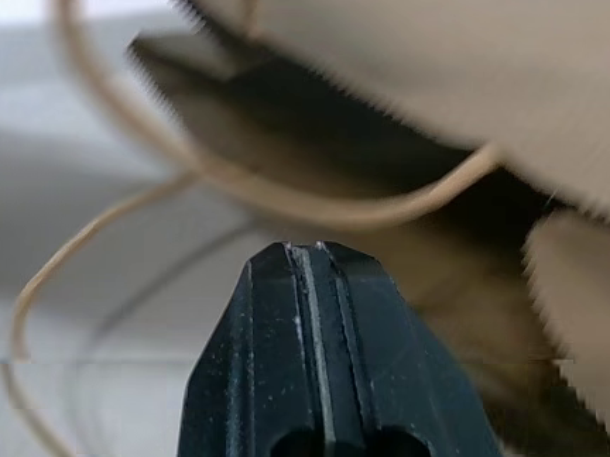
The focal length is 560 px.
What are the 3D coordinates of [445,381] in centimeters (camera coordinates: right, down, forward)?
(1.5, 1.7, 6.4)

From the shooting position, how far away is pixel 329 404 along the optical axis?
0.059 metres

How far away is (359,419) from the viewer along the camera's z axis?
5.8cm

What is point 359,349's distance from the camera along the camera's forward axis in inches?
2.56

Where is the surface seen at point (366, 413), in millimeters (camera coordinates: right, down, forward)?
(6, 19, 58)

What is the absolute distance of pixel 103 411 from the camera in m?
0.160

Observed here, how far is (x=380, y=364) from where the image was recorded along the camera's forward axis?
0.208 feet

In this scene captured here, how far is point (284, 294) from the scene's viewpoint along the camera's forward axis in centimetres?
7.2

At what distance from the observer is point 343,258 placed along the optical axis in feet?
0.262

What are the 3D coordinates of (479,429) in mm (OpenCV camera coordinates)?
(18, 21, 61)

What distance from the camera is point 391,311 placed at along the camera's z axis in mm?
71

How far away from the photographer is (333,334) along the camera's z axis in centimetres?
6.6
